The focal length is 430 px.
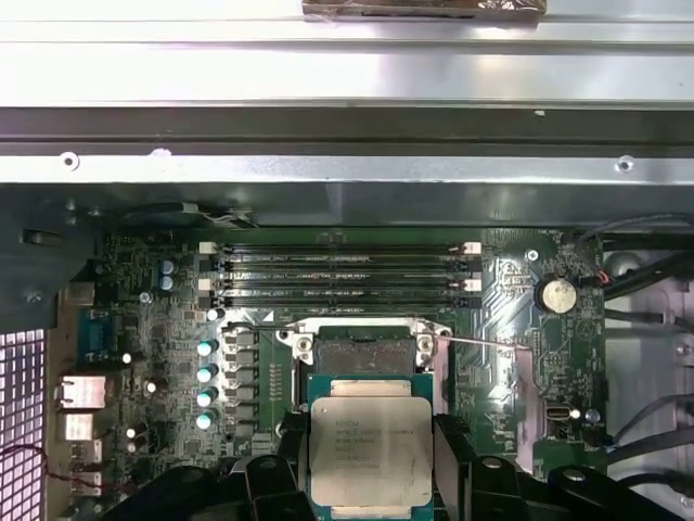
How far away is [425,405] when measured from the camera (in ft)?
0.505

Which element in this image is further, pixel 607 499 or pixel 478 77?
pixel 478 77

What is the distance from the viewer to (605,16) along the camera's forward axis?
28.5cm

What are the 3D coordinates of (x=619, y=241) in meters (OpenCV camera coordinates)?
(0.174, -0.016, 0.270)

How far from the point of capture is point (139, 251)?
25.6cm

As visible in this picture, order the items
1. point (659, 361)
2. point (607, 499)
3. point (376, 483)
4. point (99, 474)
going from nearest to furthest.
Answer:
point (607, 499) < point (376, 483) < point (99, 474) < point (659, 361)

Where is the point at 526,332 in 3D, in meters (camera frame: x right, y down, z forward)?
(0.108, 0.039, 0.254)

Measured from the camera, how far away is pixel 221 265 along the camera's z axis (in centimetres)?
24.4

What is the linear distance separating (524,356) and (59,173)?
0.796ft

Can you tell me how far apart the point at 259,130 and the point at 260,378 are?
179 millimetres

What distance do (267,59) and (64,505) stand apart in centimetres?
28.7

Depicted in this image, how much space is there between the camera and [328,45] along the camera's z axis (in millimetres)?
284

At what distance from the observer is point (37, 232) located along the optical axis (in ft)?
0.562

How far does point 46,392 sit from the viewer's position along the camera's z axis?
0.216 metres

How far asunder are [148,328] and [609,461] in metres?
0.270

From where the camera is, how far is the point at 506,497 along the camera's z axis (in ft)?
0.320

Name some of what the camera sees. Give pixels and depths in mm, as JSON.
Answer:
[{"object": "cpu", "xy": [371, 449], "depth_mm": 151}, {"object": "open socket", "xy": [363, 352], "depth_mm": 250}]

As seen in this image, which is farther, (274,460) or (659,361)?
(659,361)
